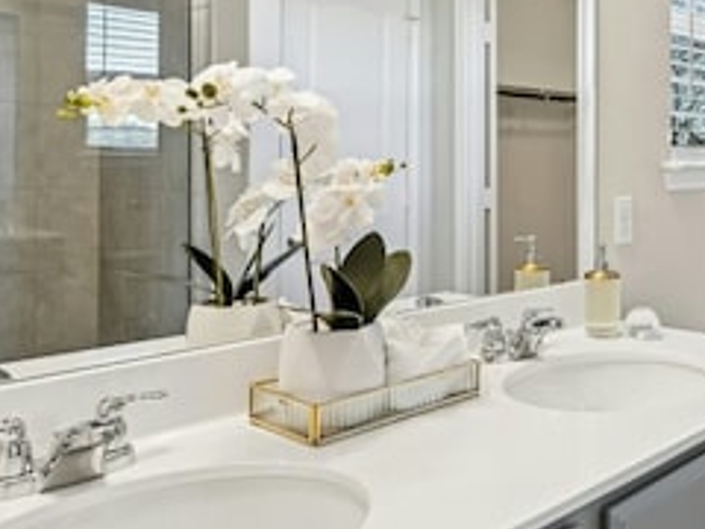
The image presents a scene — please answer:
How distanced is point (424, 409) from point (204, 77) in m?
0.58

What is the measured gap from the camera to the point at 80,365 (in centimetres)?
122

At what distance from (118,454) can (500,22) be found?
41.5 inches

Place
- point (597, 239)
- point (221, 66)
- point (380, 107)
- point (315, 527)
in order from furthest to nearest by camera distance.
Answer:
1. point (597, 239)
2. point (380, 107)
3. point (221, 66)
4. point (315, 527)

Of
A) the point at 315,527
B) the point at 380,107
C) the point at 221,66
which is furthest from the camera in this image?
the point at 380,107

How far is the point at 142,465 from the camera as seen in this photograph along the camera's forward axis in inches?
44.7

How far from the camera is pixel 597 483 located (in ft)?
3.20

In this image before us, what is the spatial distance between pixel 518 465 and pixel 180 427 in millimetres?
481

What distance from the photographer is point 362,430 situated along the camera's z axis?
47.2 inches

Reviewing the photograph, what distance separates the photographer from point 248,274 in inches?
53.2

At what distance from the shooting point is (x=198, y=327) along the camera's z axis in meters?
1.32

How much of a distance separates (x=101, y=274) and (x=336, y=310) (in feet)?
1.01

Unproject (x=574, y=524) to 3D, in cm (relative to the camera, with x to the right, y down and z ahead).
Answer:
(26, 30, 98)

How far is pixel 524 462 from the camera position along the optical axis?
3.46 feet

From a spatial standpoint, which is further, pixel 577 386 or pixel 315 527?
pixel 577 386

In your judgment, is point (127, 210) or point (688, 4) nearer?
point (127, 210)

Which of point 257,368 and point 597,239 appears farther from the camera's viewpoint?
point 597,239

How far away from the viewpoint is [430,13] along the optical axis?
60.9 inches

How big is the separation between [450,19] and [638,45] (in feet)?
2.00

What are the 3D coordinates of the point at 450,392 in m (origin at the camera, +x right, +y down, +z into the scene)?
(0.16, 0.20, 1.32)

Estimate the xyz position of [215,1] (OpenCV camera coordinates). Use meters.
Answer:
(-0.19, -0.39, 1.28)

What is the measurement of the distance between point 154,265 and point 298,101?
30cm

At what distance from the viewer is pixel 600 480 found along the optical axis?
38.7 inches
